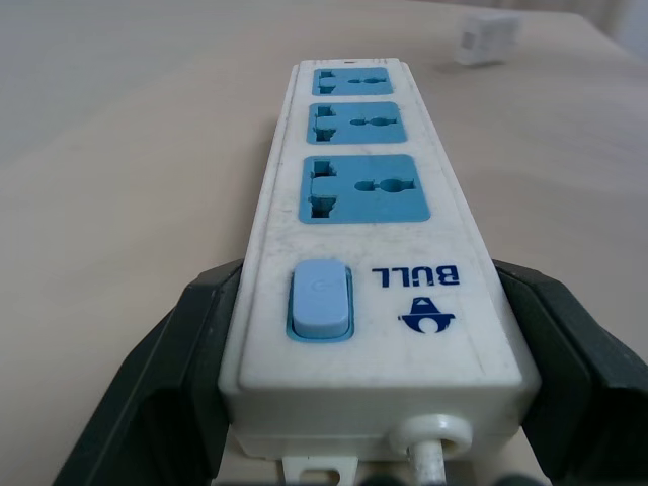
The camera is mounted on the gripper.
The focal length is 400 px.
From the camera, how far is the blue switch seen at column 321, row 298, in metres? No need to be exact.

about 0.08 metres

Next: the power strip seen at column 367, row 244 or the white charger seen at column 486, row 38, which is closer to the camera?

the power strip

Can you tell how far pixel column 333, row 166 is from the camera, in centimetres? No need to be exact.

about 12 centimetres

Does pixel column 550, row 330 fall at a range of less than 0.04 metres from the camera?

nope

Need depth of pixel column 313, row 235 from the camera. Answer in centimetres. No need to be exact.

about 9 centimetres

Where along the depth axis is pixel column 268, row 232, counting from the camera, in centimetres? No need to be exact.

about 10 centimetres

